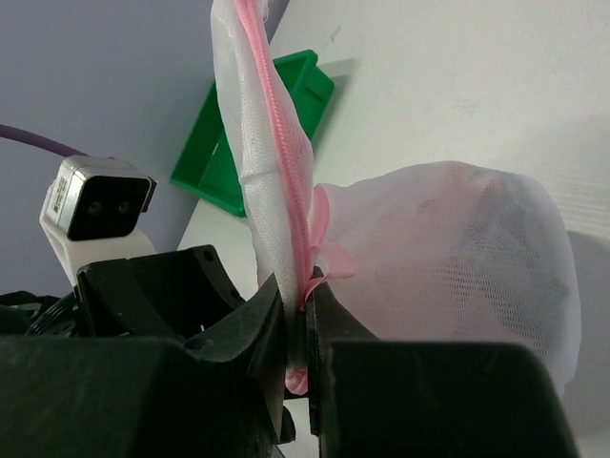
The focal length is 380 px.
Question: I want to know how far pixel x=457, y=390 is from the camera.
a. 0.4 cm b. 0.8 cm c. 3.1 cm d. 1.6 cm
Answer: c

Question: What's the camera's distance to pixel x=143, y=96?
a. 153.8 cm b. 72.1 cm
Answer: b

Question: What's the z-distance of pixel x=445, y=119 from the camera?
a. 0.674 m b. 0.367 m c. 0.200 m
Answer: b

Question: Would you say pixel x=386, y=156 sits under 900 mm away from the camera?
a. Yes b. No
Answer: a

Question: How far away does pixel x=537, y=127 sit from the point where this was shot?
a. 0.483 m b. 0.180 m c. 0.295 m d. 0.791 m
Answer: c

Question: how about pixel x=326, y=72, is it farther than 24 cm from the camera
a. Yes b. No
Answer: a

